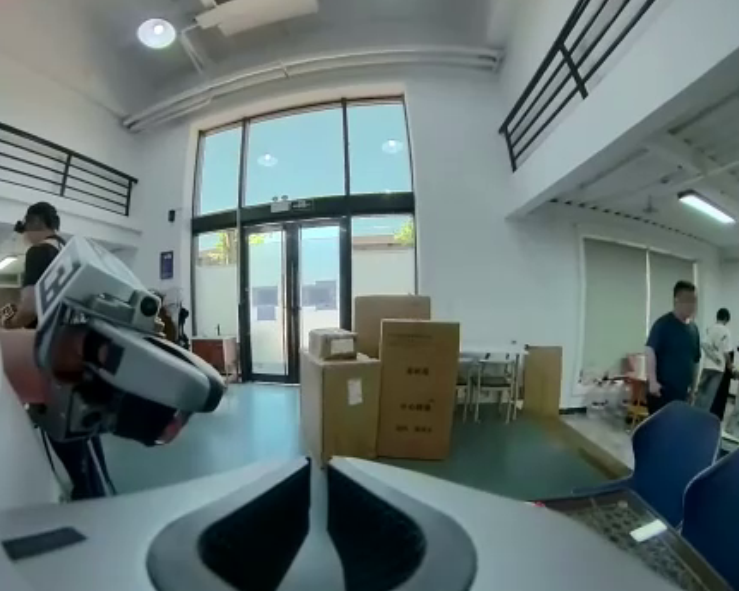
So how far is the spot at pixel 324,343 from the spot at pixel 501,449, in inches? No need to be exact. approx. 72 inches
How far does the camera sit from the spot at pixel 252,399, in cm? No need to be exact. approx. 294 centimeters
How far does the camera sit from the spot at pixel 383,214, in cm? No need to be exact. approx. 382 centimeters
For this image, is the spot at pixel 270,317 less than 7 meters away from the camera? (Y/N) Y
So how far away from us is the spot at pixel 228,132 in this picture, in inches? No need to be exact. approx. 158 inches
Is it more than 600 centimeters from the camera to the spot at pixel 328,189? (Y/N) N
